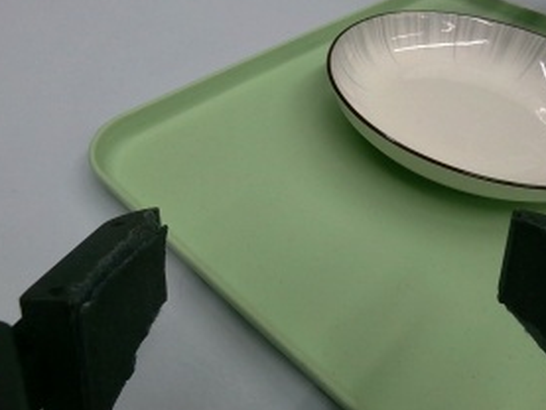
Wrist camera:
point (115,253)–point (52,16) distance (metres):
0.337
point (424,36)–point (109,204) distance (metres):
0.237
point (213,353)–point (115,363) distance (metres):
0.094
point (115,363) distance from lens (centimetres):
7.2
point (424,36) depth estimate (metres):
0.296
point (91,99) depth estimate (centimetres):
26.7
